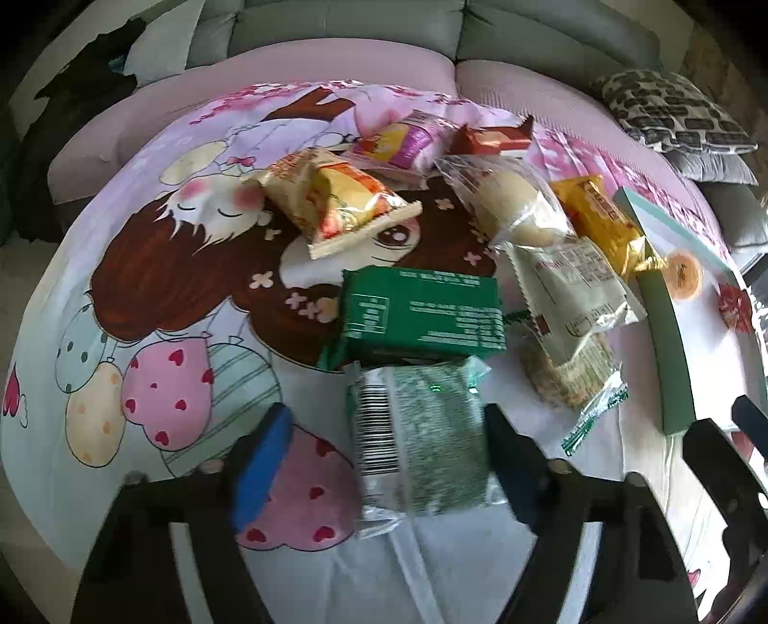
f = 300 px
nearer the camera, the green box at (x=398, y=313) or the orange-yellow pack at (x=595, y=217)	green box
the green box at (x=398, y=313) len (centimeters)	6.8
est. distance the speckled green packet at (x=417, y=421) to the green box at (x=398, y=313) (centimeters)	4.5
